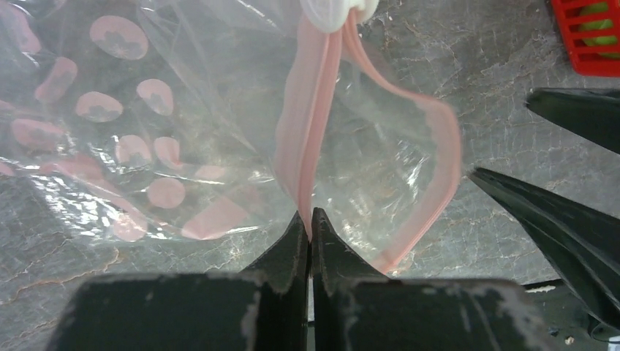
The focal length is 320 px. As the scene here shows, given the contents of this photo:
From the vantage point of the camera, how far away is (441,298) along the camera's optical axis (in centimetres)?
3.2

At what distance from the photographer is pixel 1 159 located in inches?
10.48

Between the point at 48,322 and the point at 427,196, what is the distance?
0.396 meters

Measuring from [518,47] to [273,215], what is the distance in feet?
0.952

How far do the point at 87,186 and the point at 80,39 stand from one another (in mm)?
124

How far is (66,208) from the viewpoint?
0.926ft

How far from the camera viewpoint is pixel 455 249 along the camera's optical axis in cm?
34.7

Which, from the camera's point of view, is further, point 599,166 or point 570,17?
point 599,166

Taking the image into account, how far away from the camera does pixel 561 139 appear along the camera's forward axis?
13.19 inches

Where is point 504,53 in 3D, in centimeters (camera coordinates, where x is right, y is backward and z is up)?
(18.4, -30.5, 12.0)

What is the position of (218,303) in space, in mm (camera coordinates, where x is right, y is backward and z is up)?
(-10, -32, -13)

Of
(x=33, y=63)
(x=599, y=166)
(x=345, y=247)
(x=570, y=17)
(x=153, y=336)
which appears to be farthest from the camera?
(x=599, y=166)

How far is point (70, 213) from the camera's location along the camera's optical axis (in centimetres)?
28.4

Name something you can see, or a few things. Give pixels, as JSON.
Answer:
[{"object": "pink zipper", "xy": [311, 132]}]

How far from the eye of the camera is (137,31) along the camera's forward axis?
0.259m

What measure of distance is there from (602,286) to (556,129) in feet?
0.873

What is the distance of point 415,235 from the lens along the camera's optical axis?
33.9 centimetres

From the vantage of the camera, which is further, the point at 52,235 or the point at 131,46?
the point at 52,235
